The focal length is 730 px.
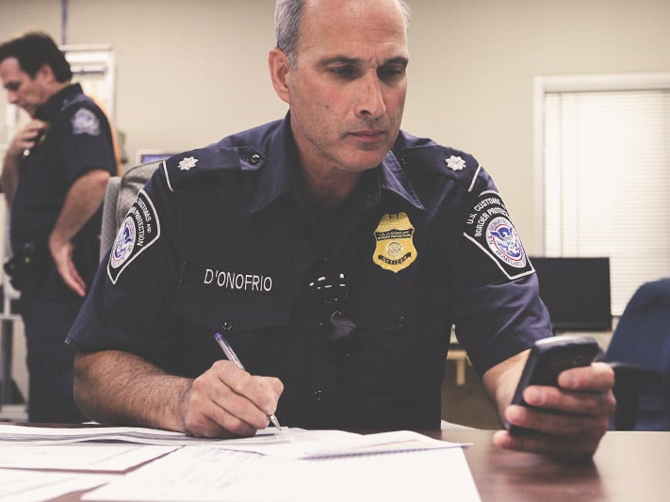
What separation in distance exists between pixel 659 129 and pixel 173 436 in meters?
4.06

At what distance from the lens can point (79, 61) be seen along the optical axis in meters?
4.43

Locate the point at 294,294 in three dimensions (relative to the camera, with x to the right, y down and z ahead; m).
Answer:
(-0.06, 0.07, 1.15)

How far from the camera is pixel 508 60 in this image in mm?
4245

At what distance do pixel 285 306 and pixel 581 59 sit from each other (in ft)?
11.8

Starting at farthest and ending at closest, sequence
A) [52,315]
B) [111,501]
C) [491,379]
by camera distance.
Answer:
[52,315] > [491,379] > [111,501]

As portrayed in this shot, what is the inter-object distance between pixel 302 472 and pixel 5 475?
0.84ft

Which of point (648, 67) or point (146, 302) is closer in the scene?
point (146, 302)

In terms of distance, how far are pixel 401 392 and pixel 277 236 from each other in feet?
1.05

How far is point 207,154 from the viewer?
126cm

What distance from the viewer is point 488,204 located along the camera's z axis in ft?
4.02

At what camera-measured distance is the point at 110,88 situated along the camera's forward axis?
4.41m

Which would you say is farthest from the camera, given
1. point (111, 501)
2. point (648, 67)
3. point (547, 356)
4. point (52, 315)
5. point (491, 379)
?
point (648, 67)

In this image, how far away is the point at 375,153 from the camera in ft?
3.80

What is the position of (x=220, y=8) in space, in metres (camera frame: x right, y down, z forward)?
(-0.69, -1.47, 4.40)

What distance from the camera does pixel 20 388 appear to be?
432 centimetres

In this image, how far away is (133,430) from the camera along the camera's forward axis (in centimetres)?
87

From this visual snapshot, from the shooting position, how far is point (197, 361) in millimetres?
1179

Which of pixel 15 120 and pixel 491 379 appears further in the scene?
pixel 15 120

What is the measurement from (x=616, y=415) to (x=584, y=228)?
213cm

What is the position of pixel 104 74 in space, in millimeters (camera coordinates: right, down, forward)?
(-1404, -1071, 4413)

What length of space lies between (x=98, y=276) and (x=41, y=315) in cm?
111
